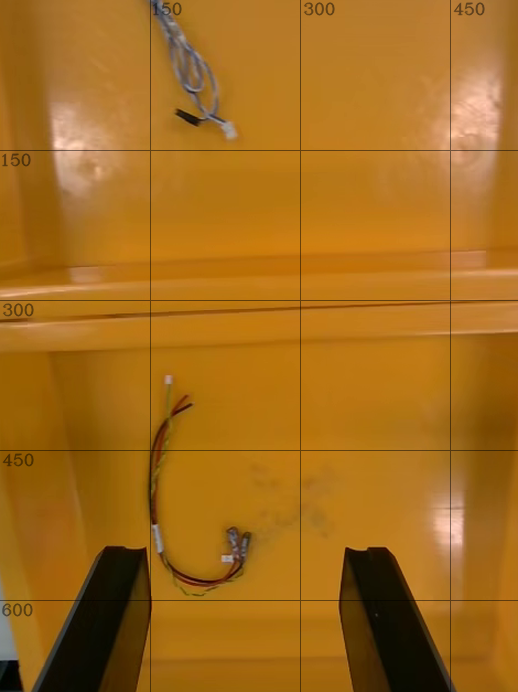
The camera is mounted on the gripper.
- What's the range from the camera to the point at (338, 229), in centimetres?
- ~25.4 cm.
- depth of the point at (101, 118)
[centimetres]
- ~23.8 cm.
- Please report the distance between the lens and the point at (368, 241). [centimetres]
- ~25.5 cm.
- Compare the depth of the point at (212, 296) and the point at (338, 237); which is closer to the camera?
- The point at (212, 296).
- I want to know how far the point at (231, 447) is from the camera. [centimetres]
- ~28.8 cm.
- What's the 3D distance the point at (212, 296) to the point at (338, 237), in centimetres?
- ~9.7 cm.
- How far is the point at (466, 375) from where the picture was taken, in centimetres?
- ~27.7 cm.
